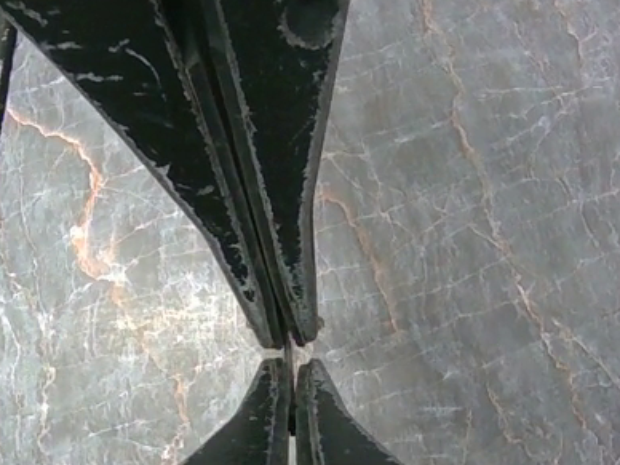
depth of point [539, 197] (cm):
26
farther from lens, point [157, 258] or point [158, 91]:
point [157, 258]
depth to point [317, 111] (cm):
10
